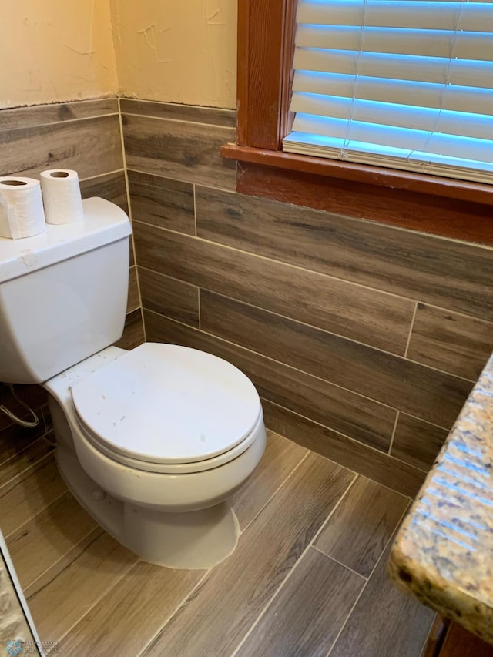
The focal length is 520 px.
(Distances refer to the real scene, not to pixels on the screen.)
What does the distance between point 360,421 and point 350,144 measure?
0.76 meters

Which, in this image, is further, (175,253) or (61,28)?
(175,253)

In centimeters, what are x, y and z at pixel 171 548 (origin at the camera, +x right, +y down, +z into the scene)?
(-19, 55, 131)

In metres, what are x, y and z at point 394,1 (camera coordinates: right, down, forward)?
(0.30, -0.65, 1.04)

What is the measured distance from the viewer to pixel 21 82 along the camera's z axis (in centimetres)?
129

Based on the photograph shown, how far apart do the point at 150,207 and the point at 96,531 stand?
0.98 meters

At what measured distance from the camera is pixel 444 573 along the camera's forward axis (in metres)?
0.45

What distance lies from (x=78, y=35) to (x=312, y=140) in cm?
71

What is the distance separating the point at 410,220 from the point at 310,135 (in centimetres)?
33

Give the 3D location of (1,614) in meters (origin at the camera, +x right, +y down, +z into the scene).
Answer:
(-0.29, 0.33, 0.61)

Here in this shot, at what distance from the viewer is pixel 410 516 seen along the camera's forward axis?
0.50m

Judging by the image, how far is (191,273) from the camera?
167cm

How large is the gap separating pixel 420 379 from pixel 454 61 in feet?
2.36

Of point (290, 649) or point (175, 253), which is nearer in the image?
point (290, 649)

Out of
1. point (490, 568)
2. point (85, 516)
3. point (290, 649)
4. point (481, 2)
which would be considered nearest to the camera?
point (490, 568)

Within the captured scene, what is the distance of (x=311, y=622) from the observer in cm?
122

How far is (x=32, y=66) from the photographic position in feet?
4.28

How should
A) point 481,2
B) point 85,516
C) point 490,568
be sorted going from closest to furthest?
point 490,568 → point 481,2 → point 85,516

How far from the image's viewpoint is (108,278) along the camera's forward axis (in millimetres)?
1364

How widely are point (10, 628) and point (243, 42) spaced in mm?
1229

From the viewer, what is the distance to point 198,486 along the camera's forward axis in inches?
43.0

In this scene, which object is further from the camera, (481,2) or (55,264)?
(55,264)

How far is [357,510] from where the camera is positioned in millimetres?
1484
